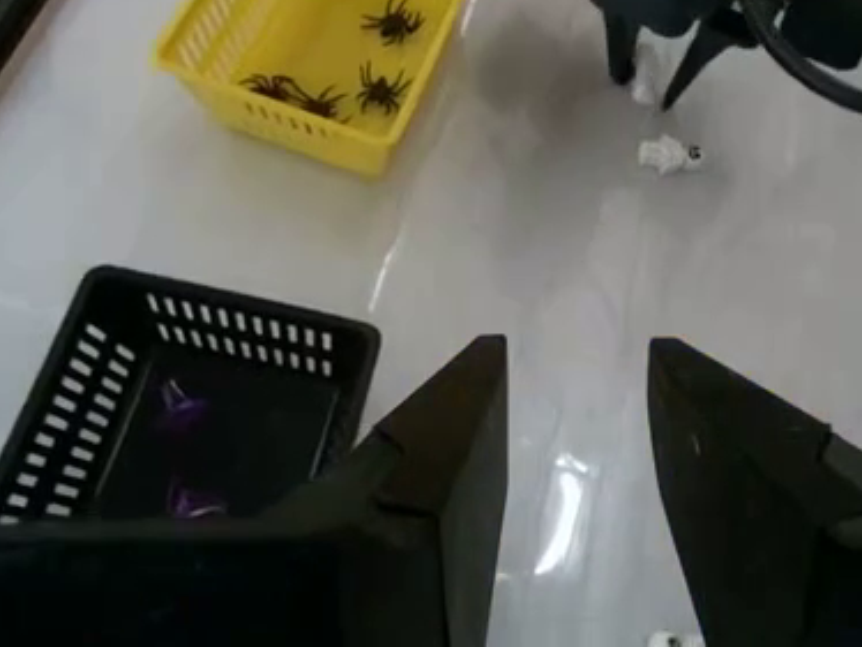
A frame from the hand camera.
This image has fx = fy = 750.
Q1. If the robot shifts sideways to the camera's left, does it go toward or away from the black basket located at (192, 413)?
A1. Toward

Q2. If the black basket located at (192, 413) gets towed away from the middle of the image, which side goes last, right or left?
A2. Right

